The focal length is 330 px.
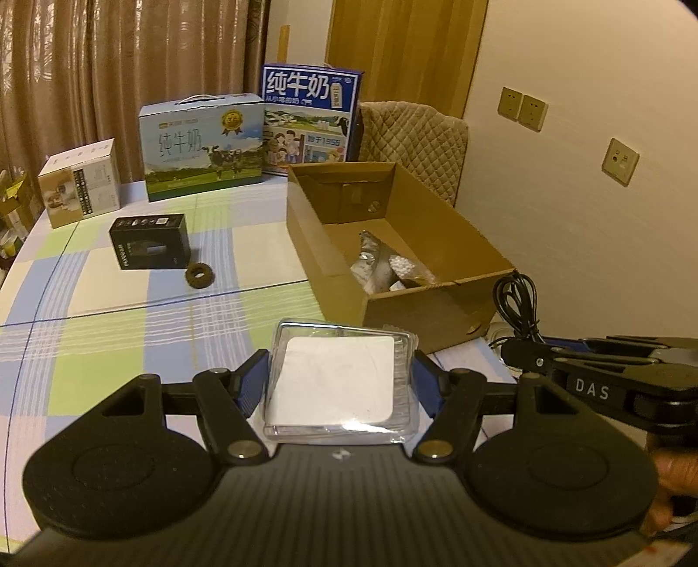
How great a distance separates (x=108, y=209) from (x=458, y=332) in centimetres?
73.2

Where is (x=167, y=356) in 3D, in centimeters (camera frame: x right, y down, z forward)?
(-22.2, 10.2, 36.5)

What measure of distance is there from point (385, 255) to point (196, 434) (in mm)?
373

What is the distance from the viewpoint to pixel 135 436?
5.5 cm

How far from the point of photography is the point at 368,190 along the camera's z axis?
0.616 meters

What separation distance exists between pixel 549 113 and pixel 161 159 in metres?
0.971

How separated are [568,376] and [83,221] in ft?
2.708

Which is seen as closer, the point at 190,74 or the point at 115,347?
the point at 115,347

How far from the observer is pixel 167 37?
1043 mm

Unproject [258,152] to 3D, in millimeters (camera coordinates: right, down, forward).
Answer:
(-190, -285, 694)

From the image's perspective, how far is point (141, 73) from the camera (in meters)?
1.074

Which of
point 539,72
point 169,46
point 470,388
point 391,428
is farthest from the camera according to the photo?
point 169,46

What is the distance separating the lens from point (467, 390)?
0.086m

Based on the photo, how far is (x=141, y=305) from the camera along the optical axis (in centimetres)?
42.1

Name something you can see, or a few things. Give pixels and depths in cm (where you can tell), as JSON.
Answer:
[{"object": "foil bag", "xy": [371, 261], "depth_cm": 46.6}, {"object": "black box", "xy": [148, 246], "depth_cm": 44.8}, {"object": "clear case", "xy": [338, 384]}, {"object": "brown ring", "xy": [199, 275]}, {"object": "table", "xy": [130, 305], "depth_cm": 41.5}, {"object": "open carton", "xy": [340, 284], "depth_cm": 36.1}]

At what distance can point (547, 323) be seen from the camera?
819mm

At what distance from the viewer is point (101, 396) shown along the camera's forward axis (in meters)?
0.298

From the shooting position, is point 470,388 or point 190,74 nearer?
point 470,388
